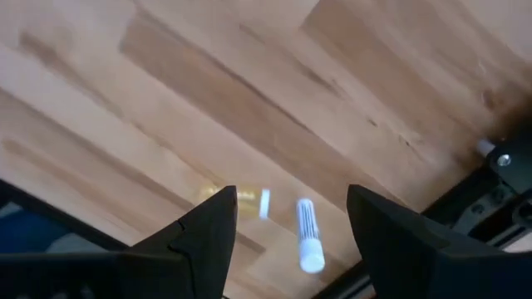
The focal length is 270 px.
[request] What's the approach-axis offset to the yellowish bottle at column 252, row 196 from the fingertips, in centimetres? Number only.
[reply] 13.2
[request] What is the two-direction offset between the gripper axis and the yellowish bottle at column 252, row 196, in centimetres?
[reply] 2.9 left, 7.7 down
